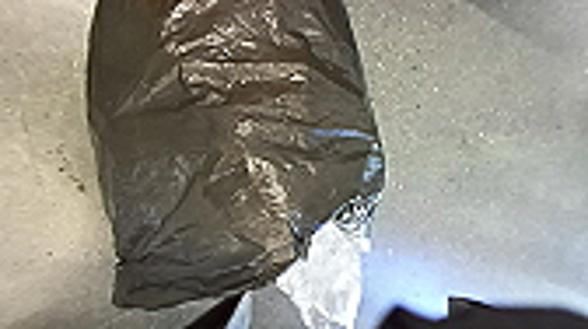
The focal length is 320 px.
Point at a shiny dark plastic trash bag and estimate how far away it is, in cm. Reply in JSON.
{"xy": [232, 127], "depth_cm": 21.4}
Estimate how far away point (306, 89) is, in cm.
24.0
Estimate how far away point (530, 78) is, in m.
0.784
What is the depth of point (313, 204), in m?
0.225
